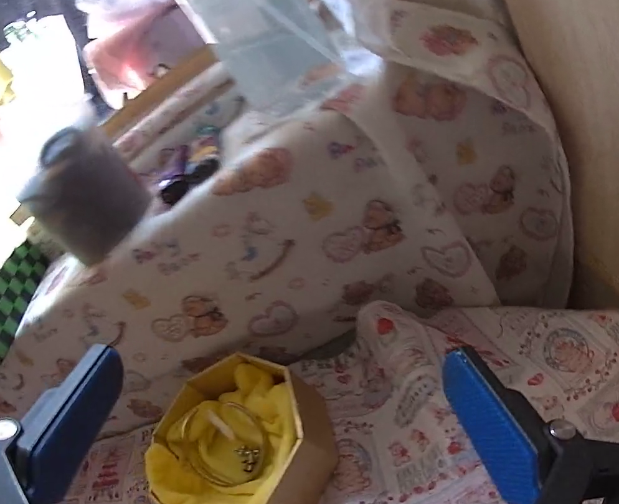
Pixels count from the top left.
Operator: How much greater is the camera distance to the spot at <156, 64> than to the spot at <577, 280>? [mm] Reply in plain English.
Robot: The difference in camera distance, the spot at <156, 64> minus the spot at <577, 280>, is 84 millimetres.
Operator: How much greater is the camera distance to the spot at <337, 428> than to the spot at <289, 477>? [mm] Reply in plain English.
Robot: The difference in camera distance, the spot at <337, 428> minus the spot at <289, 477>, is 49 millimetres.
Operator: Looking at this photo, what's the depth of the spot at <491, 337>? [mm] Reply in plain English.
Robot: Relative to the camera, the spot at <491, 337> sits at a depth of 232 millimetres.
